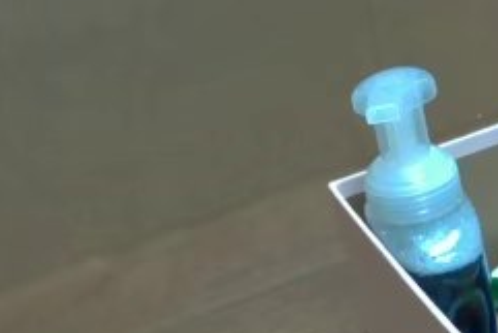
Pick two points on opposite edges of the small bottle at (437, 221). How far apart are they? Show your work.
Physical size ≈ 4.2 cm
Endpoints: (380, 240), (474, 210)
Apparent size = √((474 - 380)² + (240 - 210)²) = 99 px
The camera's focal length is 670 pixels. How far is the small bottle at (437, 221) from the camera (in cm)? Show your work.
Depth = focal length × physical size / apparent size = 670 × 4.2 / 99 = 28.4 cm
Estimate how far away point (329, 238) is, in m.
0.528
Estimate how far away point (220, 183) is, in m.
0.613
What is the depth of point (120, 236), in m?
0.608
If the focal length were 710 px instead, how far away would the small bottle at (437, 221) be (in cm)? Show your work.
Depth = focal length × physical size / apparent size = 710 × 4.2 / 99 = 30.1 cm
